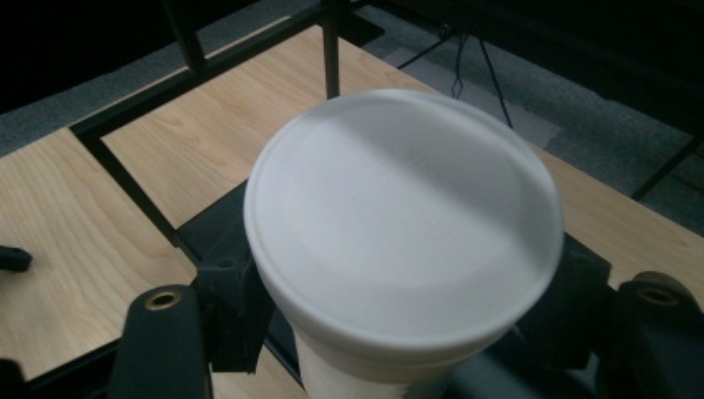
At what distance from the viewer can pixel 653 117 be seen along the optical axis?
169 millimetres

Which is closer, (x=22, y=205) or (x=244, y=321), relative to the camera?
(x=244, y=321)

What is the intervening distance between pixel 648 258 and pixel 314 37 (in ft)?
1.453

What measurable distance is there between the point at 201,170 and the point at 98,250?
0.109m

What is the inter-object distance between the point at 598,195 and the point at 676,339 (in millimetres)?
341

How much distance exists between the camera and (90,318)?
26.7 cm

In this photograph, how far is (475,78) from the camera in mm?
1536

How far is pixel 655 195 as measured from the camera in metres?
1.140

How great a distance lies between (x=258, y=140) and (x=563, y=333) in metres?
0.345

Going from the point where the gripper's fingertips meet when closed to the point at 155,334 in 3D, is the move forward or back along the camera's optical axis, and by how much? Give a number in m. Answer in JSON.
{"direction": "back", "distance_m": 0.055}

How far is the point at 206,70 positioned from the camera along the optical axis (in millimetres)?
227

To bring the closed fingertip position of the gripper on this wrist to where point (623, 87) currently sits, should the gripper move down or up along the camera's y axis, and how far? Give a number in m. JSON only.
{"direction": "up", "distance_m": 0.063}

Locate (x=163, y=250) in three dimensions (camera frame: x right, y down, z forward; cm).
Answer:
(-15.7, 4.1, 30.0)

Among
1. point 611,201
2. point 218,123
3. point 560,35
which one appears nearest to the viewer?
point 560,35

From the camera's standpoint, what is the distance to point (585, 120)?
137.7 centimetres

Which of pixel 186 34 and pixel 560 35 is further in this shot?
pixel 186 34

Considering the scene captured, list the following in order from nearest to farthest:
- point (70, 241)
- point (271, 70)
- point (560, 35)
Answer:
point (560, 35) < point (70, 241) < point (271, 70)

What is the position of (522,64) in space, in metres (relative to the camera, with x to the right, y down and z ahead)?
(0.757, -0.607, 1.584)

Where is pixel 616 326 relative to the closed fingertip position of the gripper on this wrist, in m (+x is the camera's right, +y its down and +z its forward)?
(0.038, 0.014, -0.049)

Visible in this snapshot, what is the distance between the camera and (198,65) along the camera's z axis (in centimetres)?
22.3

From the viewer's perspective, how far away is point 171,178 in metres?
0.344

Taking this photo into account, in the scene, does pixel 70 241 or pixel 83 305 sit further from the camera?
pixel 70 241

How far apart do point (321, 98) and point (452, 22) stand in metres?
0.230

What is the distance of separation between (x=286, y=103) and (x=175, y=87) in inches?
7.63

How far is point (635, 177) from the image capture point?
3.986 feet

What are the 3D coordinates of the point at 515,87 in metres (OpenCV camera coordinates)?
(0.683, -0.473, 1.489)

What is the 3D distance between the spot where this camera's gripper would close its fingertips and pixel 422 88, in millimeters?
354
